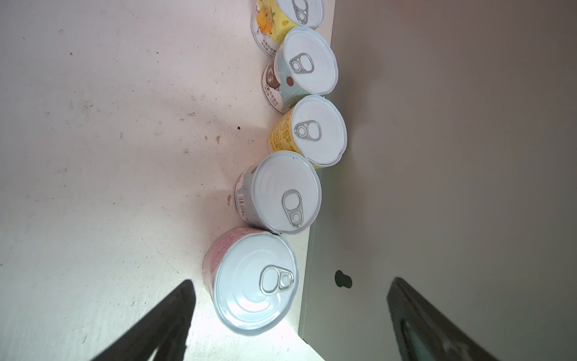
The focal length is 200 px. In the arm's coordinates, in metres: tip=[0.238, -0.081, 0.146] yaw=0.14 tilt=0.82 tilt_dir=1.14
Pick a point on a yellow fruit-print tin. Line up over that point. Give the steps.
Yellow fruit-print tin: at (297, 12)
Spot straight below the gripper: (238, 262)
Error right in the image ~ 0.053 m
Error up in the image ~ 0.247 m
Image right, in the arm's axes = (cos(yaw), sin(yaw)) = (cos(0.14), sin(0.14)) = (0.990, 0.140)
Image up, in the arm's axes = (-sin(yaw), cos(yaw)) = (-0.140, 0.990)
Move = error right * image right + error up * image up = 0.053 * (0.990, 0.140) + 0.247 * (-0.140, 0.990) = (0.018, 0.252) m
Target = tip + move = (0.238, -0.081) + (0.018, 0.252) = (0.256, 0.171) m
Length of the move = sqrt(0.018**2 + 0.252**2) = 0.253 m
Lined up before moving (within 0.02 m)? 0.253 >= 0.02, so no
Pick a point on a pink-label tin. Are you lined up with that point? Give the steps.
Pink-label tin: at (252, 281)
Spot straight below the gripper: (238, 262)
Error right in the image ~ 0.013 m
Error up in the image ~ -0.015 m
Image right, in the arm's axes = (cos(yaw), sin(yaw)) = (cos(0.14), sin(0.14)) = (0.990, 0.140)
Image up, in the arm's axes = (-sin(yaw), cos(yaw)) = (-0.140, 0.990)
Move = error right * image right + error up * image up = 0.013 * (0.990, 0.140) + (-0.015) * (-0.140, 0.990) = (0.015, -0.013) m
Target = tip + move = (0.238, -0.081) + (0.015, -0.013) = (0.253, -0.094) m
Length of the move = sqrt(0.015**2 + (-0.013)**2) = 0.01985 m
Lined up (within 0.02 m)? 0.01985 < 0.02, so yes
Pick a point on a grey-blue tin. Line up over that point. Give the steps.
Grey-blue tin: at (282, 192)
Spot straight below the gripper: (238, 262)
Error right in the image ~ 0.039 m
Error up in the image ~ 0.056 m
Image right, in the arm's axes = (cos(yaw), sin(yaw)) = (cos(0.14), sin(0.14)) = (0.990, 0.140)
Image up, in the arm's axes = (-sin(yaw), cos(yaw)) = (-0.140, 0.990)
Move = error right * image right + error up * image up = 0.039 * (0.990, 0.140) + 0.056 * (-0.140, 0.990) = (0.031, 0.061) m
Target = tip + move = (0.238, -0.081) + (0.031, 0.061) = (0.269, -0.020) m
Length of the move = sqrt(0.031**2 + 0.061**2) = 0.068 m
Lined up before moving (within 0.02 m)? 0.068 >= 0.02, so no
